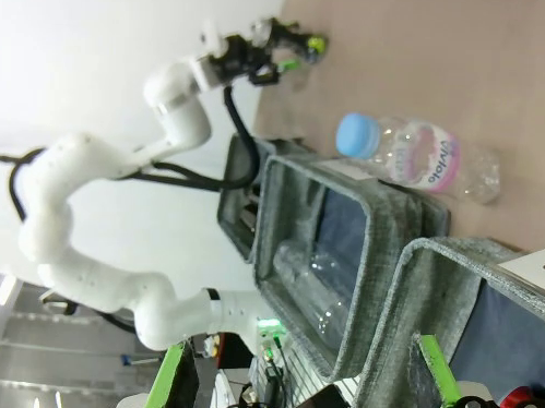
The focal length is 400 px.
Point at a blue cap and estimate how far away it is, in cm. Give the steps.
Location: (359, 130)
Endpoints: (354, 157), (362, 114)
Apparent size = sqrt((362 - 354)^2 + (157 - 114)^2) = 44 px
True size: about 3.2 cm
Distance = focal length * true size / apparent size = 400 * 3.2 / 44 = 29.1 cm
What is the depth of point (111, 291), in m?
0.871
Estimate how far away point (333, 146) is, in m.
0.643
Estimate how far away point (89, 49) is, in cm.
115.9
